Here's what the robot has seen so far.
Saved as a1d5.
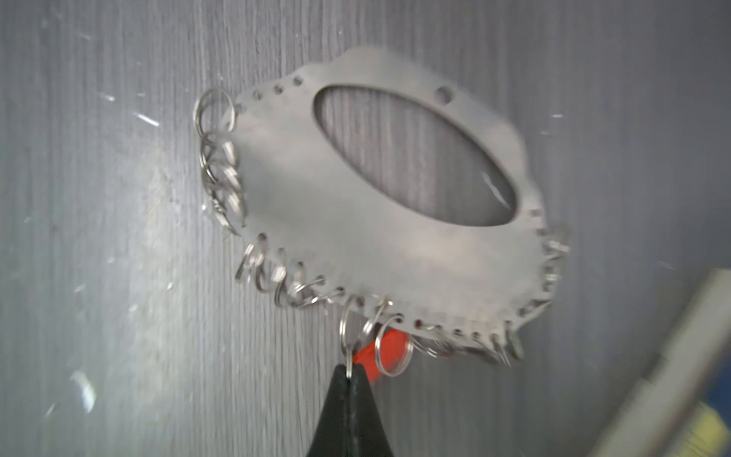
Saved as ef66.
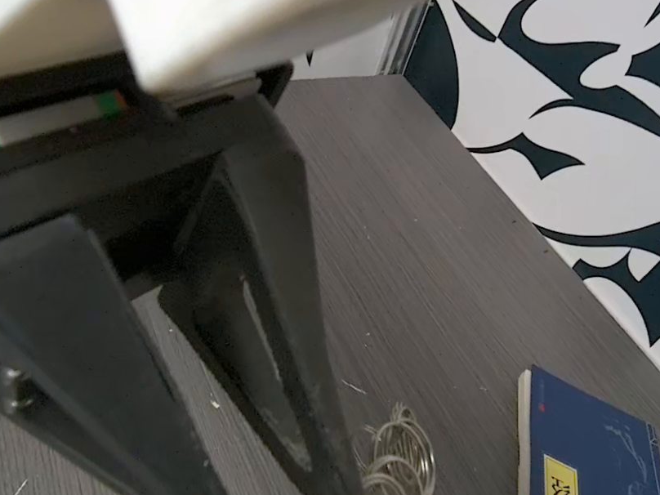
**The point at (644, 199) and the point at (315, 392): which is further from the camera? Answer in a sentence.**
It's the point at (644, 199).

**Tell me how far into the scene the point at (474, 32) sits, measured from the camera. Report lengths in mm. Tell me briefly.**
Approximately 770 millimetres.

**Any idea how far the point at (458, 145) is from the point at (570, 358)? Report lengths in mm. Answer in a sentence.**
They're about 323 millimetres apart.

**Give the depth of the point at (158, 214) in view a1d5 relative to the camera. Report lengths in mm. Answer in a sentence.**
The camera is 114 millimetres from the point at (158, 214) in view a1d5.

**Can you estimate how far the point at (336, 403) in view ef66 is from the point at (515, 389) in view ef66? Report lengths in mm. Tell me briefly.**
About 430 millimetres.

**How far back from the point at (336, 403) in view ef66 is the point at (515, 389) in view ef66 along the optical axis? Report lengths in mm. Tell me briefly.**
Approximately 386 millimetres.

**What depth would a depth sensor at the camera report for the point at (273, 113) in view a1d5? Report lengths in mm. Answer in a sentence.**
The camera is 117 millimetres from the point at (273, 113) in view a1d5.

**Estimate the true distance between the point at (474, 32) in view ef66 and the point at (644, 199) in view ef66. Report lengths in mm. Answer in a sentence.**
That's roughly 317 millimetres.

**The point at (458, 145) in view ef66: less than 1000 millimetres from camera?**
Yep

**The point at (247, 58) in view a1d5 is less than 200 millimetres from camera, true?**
Yep

